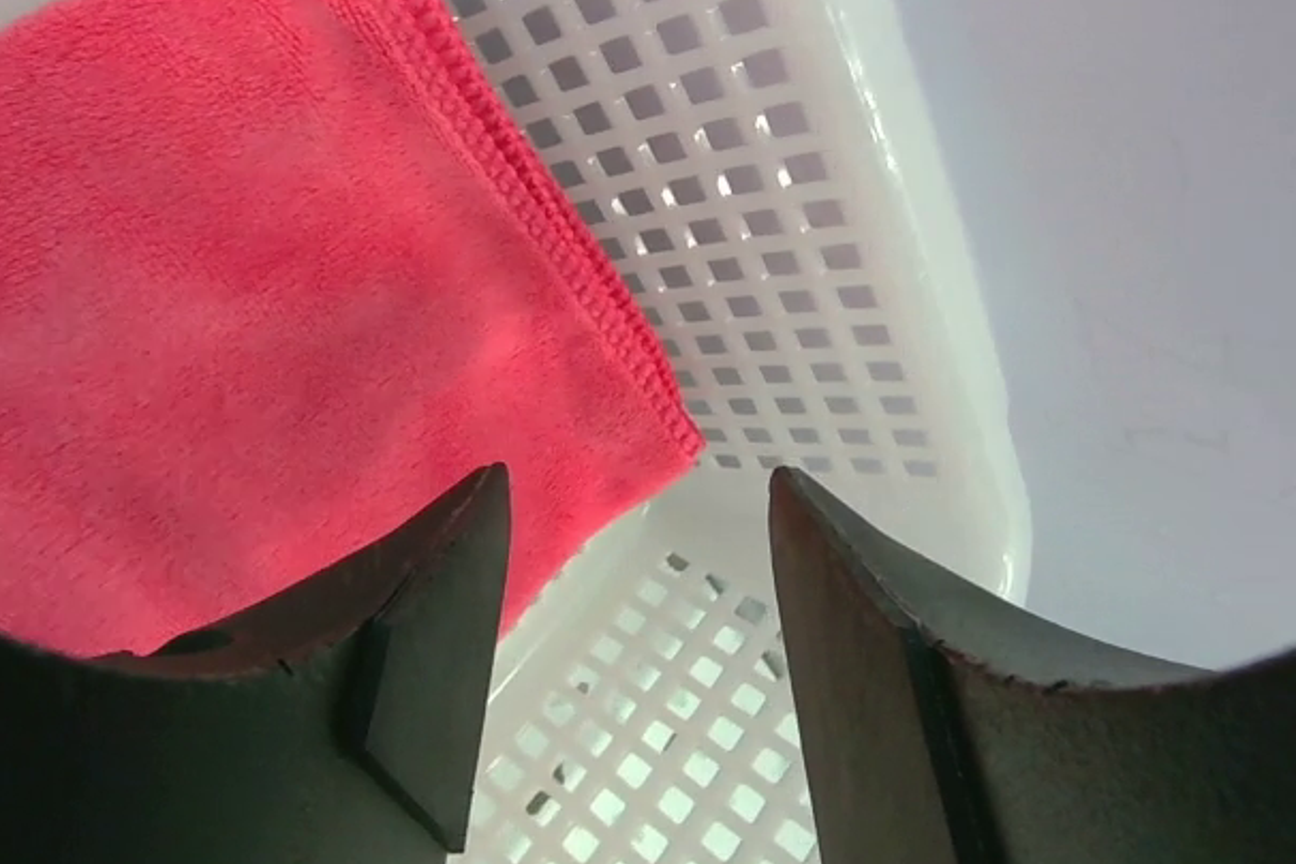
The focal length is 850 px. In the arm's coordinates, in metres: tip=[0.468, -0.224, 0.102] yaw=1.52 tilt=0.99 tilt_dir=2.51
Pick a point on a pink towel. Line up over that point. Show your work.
Pink towel: at (274, 283)
Spot straight below the gripper: (467, 442)
Gap right in the image ~ -0.043 m
Gap up in the image ~ 0.037 m
Image right, in the arm's axes = (cos(yaw), sin(yaw)) = (cos(1.52), sin(1.52)) = (0.051, 0.999)
Image up, in the arm's axes = (-sin(yaw), cos(yaw)) = (-0.999, 0.051)
Move = gap right * image right + gap up * image up = -0.043 * (0.051, 0.999) + 0.037 * (-0.999, 0.051) = (-0.039, -0.041) m
New position = tip + move = (0.468, -0.224) + (-0.039, -0.041) = (0.429, -0.265) m
Distance to move = sqrt((-0.039)**2 + (-0.041)**2) = 0.057 m
Lined up already (within 0.02 m)? 0.057 >= 0.02, so no
